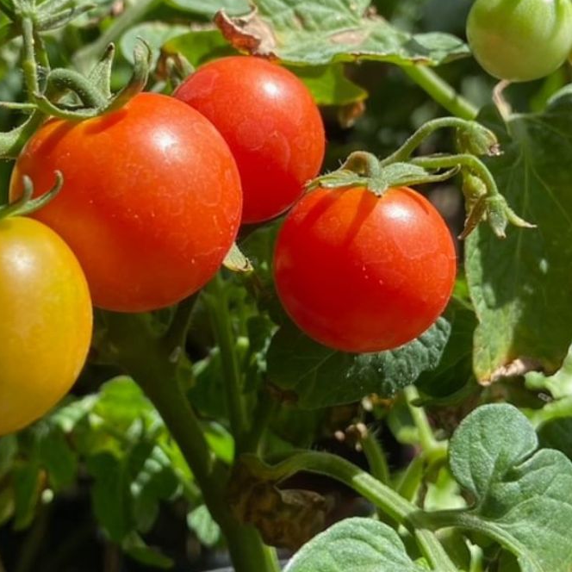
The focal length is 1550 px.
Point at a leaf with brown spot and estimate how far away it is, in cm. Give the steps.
Position in the image: (325, 19)
Opposite edges: (223, 9), (467, 52)
Apparent size = √((467 − 223)² + (52 − 9)²) = 248 px
Actual size ≈ 4.6 cm
Depth = focal length × actual size ÷ apparent size = 1550 × 4.6 ÷ 248 = 28.7 cm
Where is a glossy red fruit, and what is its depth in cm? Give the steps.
Position in the image: (138, 199)
Opposite edges: (61, 121), (212, 273)
Apparent size = √((212 − 61)² + (273 − 121)²) = 214 px
Actual size ≈ 2.7 cm
Depth = focal length × actual size ÷ apparent size = 1550 × 2.7 ÷ 214 = 19.6 cm
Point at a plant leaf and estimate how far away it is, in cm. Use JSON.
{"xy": [567, 222], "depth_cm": 27.1}
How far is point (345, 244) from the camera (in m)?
0.218
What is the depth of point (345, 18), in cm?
29.5
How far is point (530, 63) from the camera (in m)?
0.250
